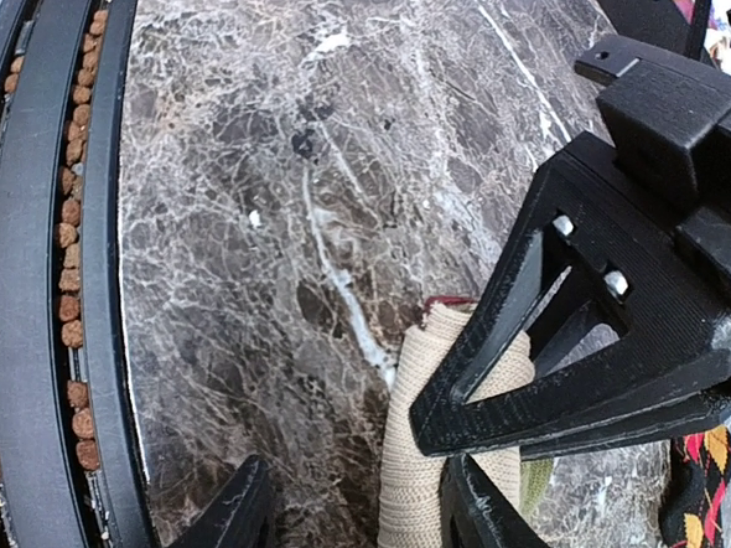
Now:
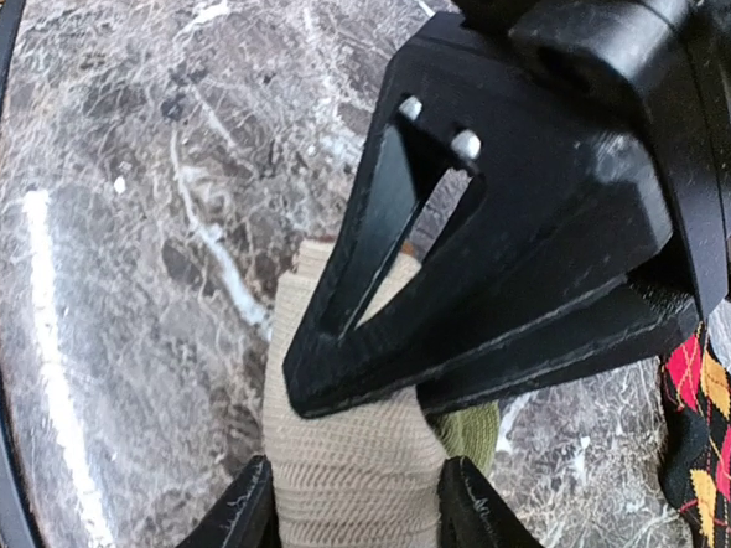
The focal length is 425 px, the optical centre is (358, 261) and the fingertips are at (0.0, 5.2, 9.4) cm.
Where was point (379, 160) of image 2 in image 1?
[526, 259]
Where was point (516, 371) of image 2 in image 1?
[600, 437]
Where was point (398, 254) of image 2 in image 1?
[519, 331]
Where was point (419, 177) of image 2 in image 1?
[546, 270]
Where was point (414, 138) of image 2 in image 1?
[551, 240]
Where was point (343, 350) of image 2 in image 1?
[481, 411]
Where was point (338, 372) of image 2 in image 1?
[476, 429]
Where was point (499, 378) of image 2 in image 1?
[587, 441]
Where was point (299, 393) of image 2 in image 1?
[430, 438]
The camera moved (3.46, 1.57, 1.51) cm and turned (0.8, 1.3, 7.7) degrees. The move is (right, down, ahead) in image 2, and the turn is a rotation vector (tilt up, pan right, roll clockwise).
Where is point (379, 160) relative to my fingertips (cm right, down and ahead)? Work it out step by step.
In image 1: (526, 259)
Lens distortion: small
Corrected for the turn = (526, 259) rotated by (-0.8, -1.3, -7.7) degrees = (514, 243)
Parallax in x = 514 - 379 = 135 px
Pixels from centre = 514 - 358 = 156 px
Depth = (focal length * move right - pixels from centre * move ahead) / parallax = (425 * 3.46 - 156 * 1.51) / 135 = (1470.5 - 235.56) / 135 = 1234.94 / 135 = 9.1 cm
Right of the camera = (x - centre x) * depth / focal length = (379 - 358) * 9.1 / 425 = 0.4 cm
Down from the camera = (y - centre y) * depth / focal length = (160 - 261) * 9.1 / 425 = -2.2 cm
Offset = (right, down, depth) - fingertips = (0.4, -2.2, 9.1) - (0.0, 5.2, 9.4) = (0.4, -7.4, -0.3) cm
Between the fingers? no
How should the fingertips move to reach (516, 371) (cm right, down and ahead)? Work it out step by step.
In image 1: (600, 437)
Lens distortion: too large to triangulate
Depth by eye ≈ 7.7 cm
Right of the camera ≈ 3.0 cm
Down from the camera ≈ 2.1 cm
Offset = (right, down, depth) - fingertips = (3.0, 2.1, 7.7) - (0.0, 5.2, 9.4) = (3.0, -3.1, -1.7) cm
Between the fingers? no
